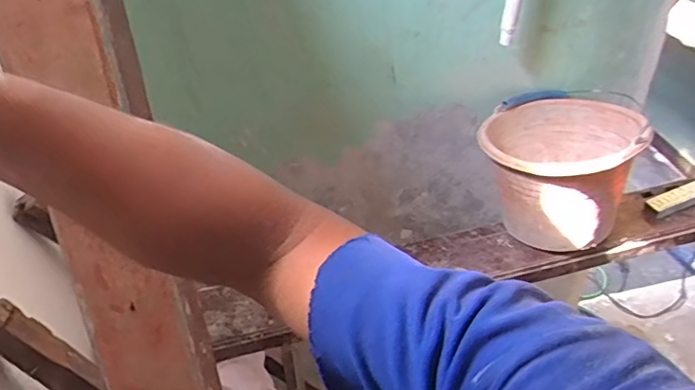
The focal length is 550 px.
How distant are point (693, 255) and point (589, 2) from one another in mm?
1212

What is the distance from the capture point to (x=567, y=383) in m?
0.238

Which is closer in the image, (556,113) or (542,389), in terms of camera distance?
(542,389)

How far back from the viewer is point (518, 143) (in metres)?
1.040

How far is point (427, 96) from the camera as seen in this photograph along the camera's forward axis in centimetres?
102.9

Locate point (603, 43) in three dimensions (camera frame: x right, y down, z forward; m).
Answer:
(0.470, -0.279, 1.008)

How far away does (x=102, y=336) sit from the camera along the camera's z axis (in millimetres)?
583

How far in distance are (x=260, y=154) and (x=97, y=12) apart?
57.1 cm

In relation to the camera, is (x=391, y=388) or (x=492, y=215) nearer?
(x=391, y=388)

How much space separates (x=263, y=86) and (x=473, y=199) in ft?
1.729

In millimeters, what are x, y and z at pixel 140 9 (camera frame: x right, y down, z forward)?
(-322, -288, 855)

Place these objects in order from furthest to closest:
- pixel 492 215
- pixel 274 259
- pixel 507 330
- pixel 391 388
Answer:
pixel 492 215, pixel 274 259, pixel 391 388, pixel 507 330

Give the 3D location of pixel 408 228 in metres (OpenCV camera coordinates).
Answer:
(0.139, 0.076, 1.251)

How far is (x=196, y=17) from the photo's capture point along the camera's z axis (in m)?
0.875

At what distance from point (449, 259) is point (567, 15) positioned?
0.458 m

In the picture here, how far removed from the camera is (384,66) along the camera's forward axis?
983 mm

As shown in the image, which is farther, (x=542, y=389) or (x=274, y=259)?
(x=274, y=259)

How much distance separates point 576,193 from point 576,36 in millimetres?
299

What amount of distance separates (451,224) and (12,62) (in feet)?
3.060

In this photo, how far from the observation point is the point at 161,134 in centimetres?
30.2

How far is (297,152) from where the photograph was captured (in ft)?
3.544

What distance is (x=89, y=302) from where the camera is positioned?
572 mm

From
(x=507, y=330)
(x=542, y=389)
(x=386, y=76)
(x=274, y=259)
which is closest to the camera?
(x=542, y=389)
